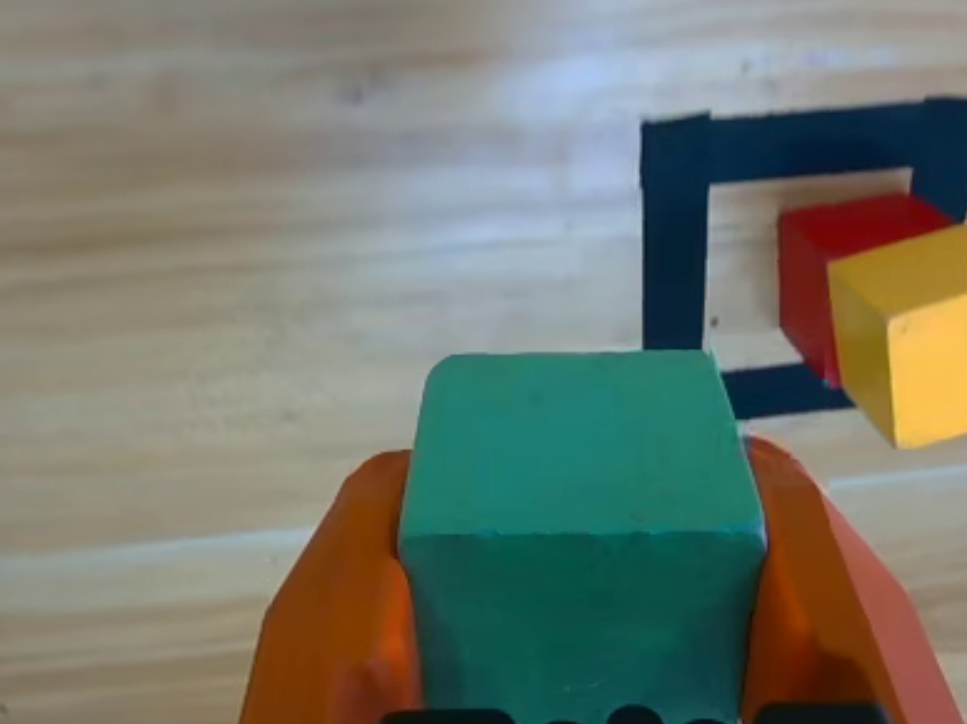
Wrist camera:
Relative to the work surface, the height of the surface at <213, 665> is 0.0 centimetres.
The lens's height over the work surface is 28.2 centimetres.
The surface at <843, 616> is 20.7 centimetres above the work surface.
